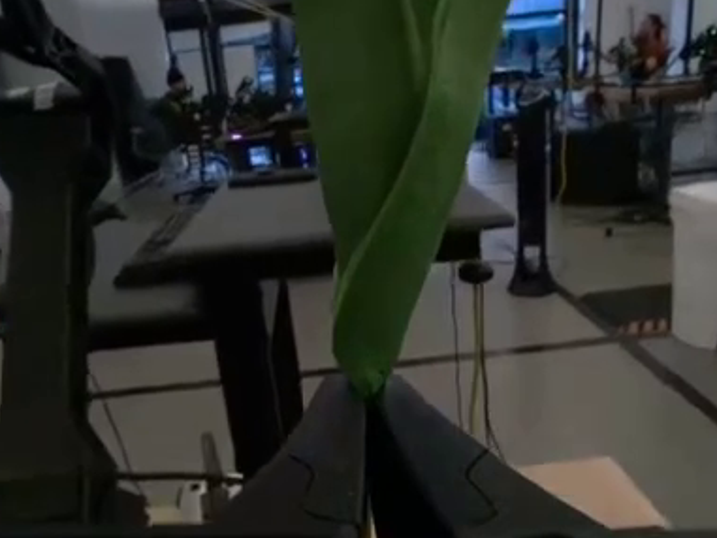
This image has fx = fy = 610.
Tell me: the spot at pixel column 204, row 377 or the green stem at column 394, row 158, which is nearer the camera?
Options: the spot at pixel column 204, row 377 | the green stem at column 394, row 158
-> the green stem at column 394, row 158
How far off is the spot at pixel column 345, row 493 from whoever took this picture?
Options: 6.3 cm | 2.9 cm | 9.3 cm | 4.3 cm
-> 6.3 cm
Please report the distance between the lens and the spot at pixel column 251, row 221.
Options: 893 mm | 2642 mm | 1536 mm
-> 893 mm
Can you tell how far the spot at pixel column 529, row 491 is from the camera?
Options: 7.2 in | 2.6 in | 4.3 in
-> 2.6 in
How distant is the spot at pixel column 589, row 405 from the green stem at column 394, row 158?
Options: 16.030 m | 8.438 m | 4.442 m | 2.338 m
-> 2.338 m
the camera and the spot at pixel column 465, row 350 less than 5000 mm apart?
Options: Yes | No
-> Yes
